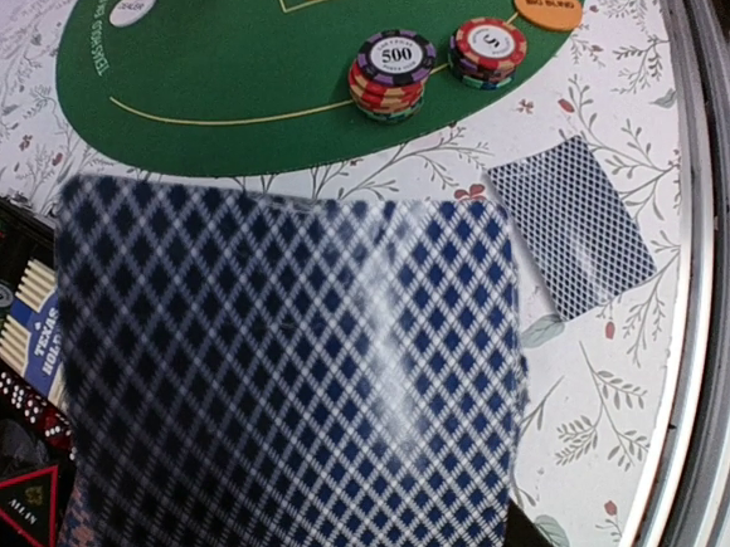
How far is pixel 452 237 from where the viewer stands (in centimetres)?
5.4

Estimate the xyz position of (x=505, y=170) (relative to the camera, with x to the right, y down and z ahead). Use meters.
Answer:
(0.072, -0.053, 0.208)

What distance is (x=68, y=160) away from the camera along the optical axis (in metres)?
0.253

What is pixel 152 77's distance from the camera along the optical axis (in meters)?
0.259

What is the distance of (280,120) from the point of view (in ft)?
0.764

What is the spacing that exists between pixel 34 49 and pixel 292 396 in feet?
1.598

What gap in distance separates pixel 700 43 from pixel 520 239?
26.2 centimetres

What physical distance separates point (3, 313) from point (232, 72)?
213mm

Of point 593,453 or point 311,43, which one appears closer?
point 593,453

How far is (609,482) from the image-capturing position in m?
0.165

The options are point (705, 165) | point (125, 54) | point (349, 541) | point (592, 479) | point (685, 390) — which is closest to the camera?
point (349, 541)

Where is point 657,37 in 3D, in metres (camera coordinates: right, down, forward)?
(0.208, -0.167, 0.223)

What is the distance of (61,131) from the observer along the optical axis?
0.263m

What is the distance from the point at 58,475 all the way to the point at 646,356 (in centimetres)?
31.7

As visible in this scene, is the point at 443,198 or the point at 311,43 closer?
the point at 443,198

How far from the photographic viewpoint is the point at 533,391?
0.181 meters

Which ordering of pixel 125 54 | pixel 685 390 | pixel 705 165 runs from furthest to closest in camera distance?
1. pixel 125 54
2. pixel 705 165
3. pixel 685 390

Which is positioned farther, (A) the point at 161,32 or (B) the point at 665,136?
(A) the point at 161,32

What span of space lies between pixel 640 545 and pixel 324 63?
0.336 meters

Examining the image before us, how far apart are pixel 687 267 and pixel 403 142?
180 mm

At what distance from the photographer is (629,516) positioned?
0.158 meters

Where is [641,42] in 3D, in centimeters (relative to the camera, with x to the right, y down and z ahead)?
(19.1, -15.8, 22.3)

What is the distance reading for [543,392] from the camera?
18.1cm
